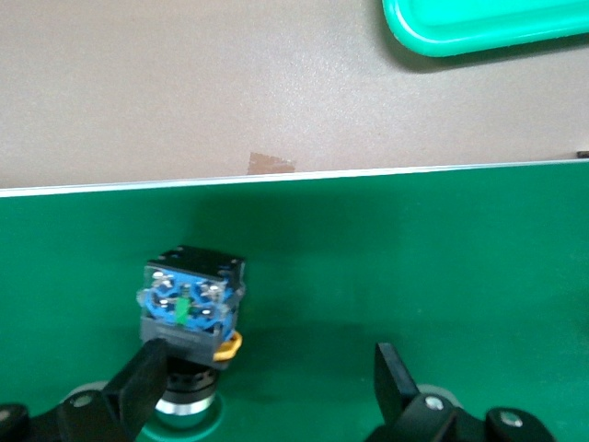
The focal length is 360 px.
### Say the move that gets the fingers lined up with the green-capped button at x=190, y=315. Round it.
Slide 3 cm to the left and 2 cm up.

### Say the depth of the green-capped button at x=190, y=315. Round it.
Estimated at 15 cm.

